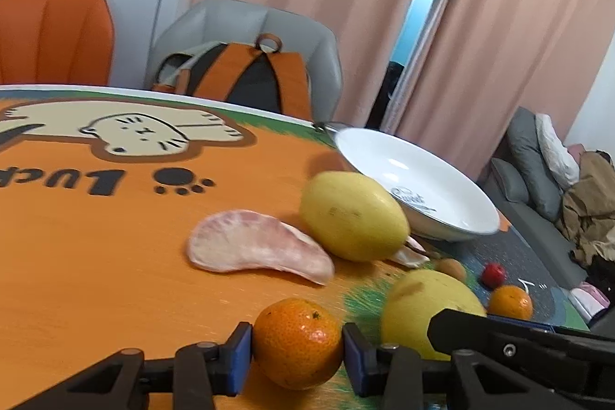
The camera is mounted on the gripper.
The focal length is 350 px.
Question: Reading the picture as a north-up map, is the yellow fruit located at (349, 212) further north than the small orange located at (297, 344)?
Answer: yes

Question: If the image centre were the origin and the x-axis pointed right, would the white plate located at (442, 204)'s x value be negative or positive?
Answer: positive

Question: If you set aside whichever of the yellow fruit located at (349, 212) and the small orange located at (297, 344) is farther from the camera, is the small orange located at (297, 344) what remains?
Answer: yes

